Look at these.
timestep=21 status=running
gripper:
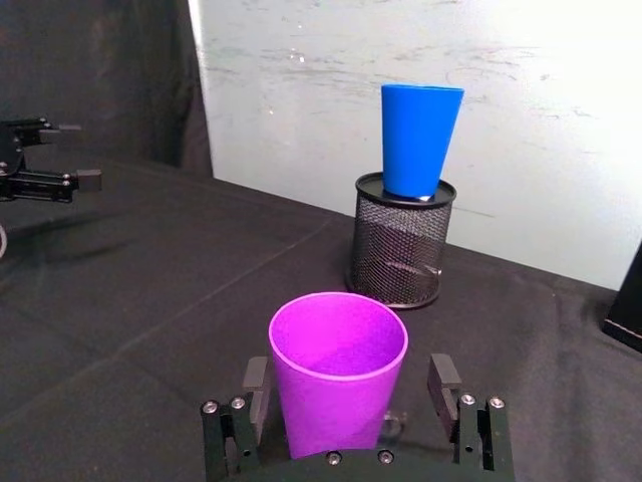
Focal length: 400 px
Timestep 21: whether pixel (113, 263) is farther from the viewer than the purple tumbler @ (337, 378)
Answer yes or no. yes
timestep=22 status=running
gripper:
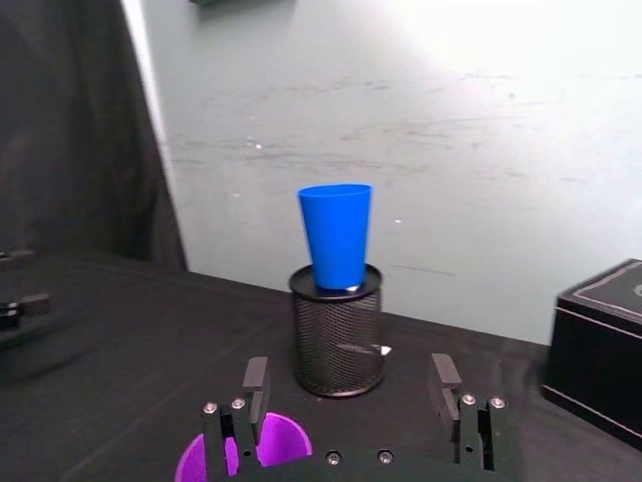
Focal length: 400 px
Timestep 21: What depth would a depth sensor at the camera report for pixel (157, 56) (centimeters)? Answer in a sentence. The camera is 88.4 centimetres from pixel (157, 56).
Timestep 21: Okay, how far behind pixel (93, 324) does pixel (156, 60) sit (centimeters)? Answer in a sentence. It's 58.0 centimetres deeper.
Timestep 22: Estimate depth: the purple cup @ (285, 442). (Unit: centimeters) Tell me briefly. Maybe 21.5 centimetres.
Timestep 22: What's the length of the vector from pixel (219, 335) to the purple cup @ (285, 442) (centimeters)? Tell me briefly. Roughly 26.6 centimetres in a straight line.
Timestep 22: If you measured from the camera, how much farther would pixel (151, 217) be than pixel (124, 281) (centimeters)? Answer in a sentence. It's 37.5 centimetres farther away.
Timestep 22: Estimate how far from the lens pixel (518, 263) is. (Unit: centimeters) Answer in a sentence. Its depth is about 64.8 centimetres.
